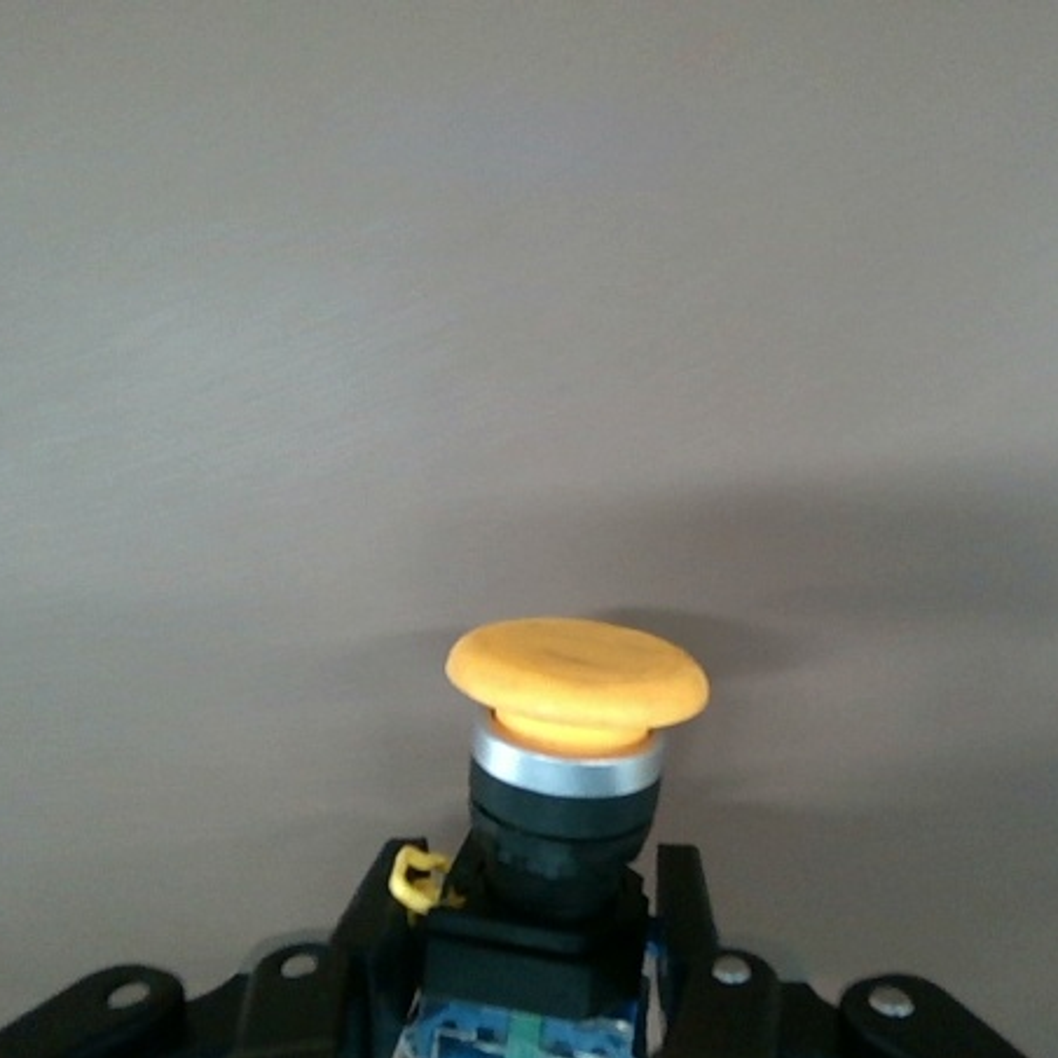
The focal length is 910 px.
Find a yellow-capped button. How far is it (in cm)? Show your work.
Location: (581, 689)
Endpoints: (448, 672), (706, 704)
Span in the image = √((706 - 448)² + (704 - 672)²) = 260 px
Real span ≈ 3.8 cm
Distance from the camera = focal length × real span / span in the image = 910 × 3.8 / 260 = 13.3 cm
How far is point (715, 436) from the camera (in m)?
0.172
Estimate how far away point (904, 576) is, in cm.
17.3
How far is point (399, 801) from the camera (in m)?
0.182
